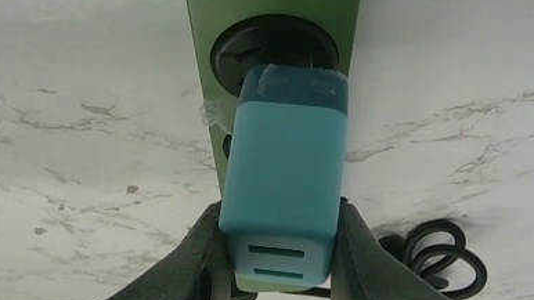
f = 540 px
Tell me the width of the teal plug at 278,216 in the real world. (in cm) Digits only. 2.5
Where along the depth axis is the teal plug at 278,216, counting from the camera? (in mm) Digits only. 116
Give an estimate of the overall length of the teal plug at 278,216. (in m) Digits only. 0.052
